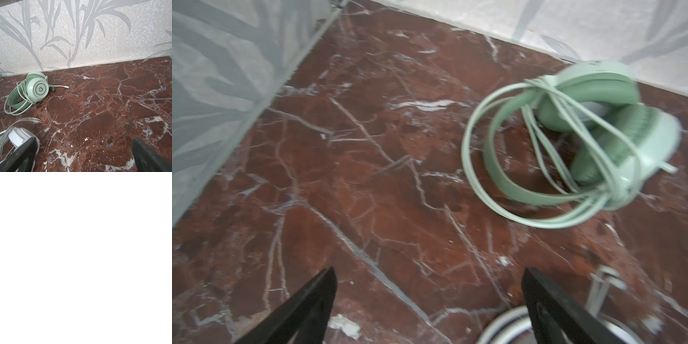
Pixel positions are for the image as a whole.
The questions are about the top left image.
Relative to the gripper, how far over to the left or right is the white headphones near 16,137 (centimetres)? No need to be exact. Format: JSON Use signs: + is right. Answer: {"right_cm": -18}
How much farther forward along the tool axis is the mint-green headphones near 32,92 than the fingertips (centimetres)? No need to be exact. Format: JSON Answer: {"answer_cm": 30}
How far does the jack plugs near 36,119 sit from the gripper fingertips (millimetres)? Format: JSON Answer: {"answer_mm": 373}
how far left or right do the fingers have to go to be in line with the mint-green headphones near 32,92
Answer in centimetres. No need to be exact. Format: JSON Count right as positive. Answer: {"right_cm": -21}
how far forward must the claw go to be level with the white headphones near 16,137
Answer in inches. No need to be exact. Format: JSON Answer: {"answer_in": 5}
